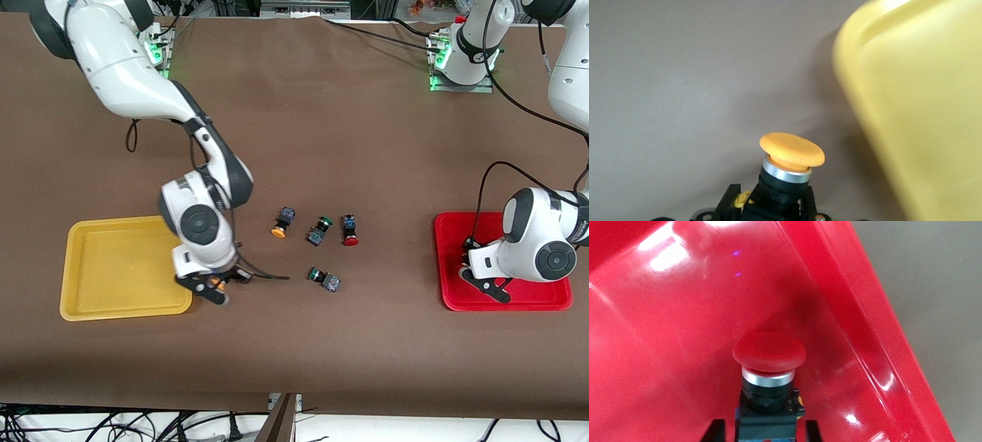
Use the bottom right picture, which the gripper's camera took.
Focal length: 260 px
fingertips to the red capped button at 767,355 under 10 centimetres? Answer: yep
